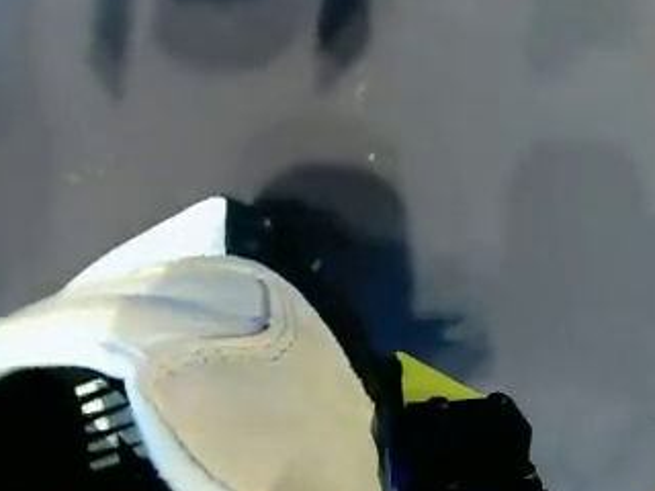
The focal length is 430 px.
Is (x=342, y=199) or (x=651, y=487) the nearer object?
(x=342, y=199)

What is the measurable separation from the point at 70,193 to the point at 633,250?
0.270 m

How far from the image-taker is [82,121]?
166 mm

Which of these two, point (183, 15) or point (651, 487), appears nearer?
point (183, 15)

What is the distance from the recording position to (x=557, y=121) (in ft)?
0.555

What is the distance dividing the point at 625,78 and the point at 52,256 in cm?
29.2

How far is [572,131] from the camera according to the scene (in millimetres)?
170

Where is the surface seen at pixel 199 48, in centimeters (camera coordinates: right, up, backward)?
(-5.6, 8.2, -16.4)

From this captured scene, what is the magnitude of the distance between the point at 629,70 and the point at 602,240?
0.295ft

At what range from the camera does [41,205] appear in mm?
170

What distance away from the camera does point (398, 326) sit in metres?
0.178

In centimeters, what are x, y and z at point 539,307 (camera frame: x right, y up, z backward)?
(9.5, -3.0, -17.9)

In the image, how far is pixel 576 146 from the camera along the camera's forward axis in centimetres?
17.1

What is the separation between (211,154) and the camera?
16.9 cm

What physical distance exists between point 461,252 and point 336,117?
0.076 m

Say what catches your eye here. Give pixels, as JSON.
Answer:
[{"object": "heel collar", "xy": [265, 420]}]

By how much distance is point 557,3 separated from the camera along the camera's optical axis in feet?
0.533
